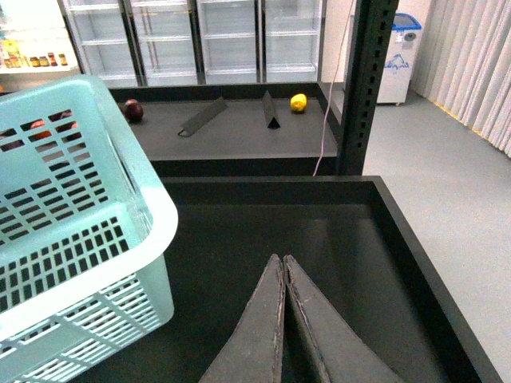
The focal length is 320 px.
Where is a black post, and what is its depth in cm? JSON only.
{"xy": [375, 15], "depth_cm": 59.0}
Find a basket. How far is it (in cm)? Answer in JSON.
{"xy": [89, 215], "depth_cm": 45.7}
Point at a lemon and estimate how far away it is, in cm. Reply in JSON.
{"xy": [299, 100], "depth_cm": 129.7}
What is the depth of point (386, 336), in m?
0.51
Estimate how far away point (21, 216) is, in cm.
41.2
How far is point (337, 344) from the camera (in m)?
0.06
